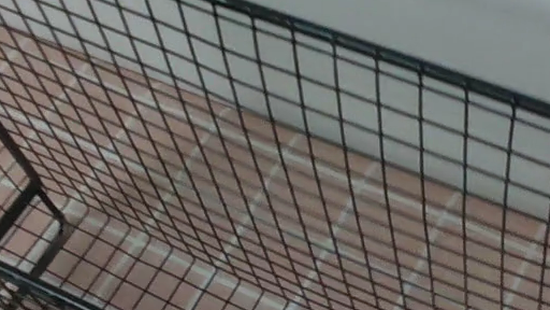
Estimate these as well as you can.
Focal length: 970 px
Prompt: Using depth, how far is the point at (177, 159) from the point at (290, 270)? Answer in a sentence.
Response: The real-world distance between the point at (177, 159) and the point at (290, 270) is approximately 11.2cm.

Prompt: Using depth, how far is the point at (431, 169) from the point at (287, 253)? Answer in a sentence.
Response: The real-world distance between the point at (431, 169) and the point at (287, 253) is approximately 9.4cm.

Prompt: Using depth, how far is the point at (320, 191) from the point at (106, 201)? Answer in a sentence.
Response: The real-world distance between the point at (320, 191) and the point at (106, 201) is approximately 13.2cm.

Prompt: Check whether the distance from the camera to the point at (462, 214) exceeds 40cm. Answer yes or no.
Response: Yes.

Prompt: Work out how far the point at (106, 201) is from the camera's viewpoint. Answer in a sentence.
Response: The distance from the camera to the point at (106, 201) is 59.4cm.

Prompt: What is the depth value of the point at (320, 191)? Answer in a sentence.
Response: The depth of the point at (320, 191) is 56.0cm.

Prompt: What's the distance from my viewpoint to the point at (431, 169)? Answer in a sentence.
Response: The point at (431, 169) has a depth from the camera of 54.8cm.

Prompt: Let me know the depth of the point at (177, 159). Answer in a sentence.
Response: Relative to the camera, the point at (177, 159) sits at a depth of 60.4cm.

